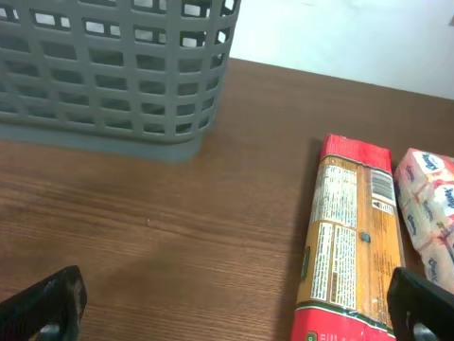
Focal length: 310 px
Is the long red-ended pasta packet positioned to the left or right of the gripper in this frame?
right

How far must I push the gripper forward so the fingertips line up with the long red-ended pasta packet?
approximately 5.0 inches

